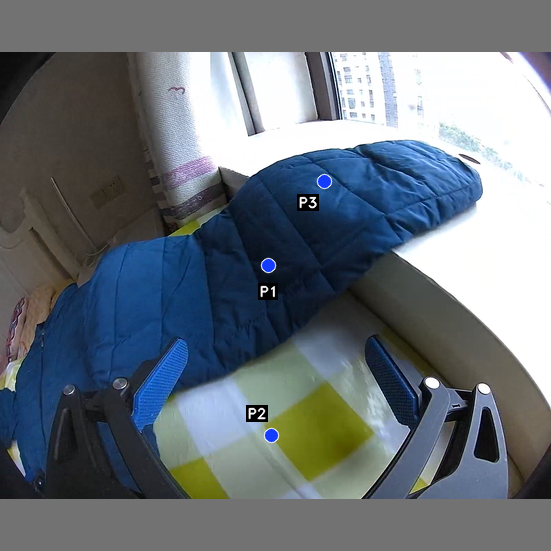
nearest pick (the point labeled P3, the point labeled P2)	point labeled P2
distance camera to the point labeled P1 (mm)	161
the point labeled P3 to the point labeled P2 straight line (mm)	193
